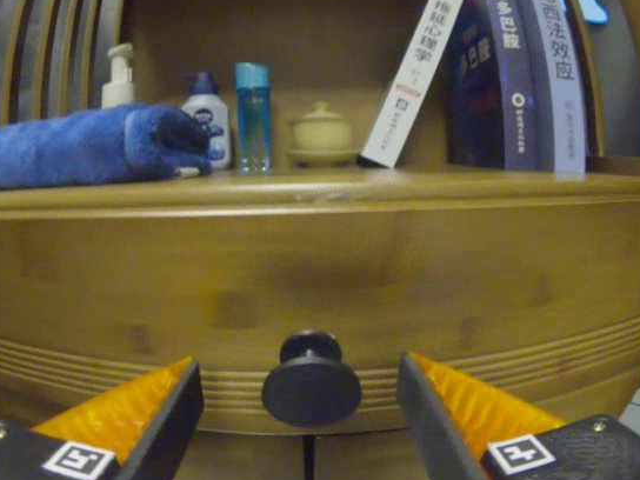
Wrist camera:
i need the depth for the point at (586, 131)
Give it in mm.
276
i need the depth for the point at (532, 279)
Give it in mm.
174
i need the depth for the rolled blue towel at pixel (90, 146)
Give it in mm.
212
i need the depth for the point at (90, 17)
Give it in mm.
341
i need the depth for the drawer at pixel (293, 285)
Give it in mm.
167
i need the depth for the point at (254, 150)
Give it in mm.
434
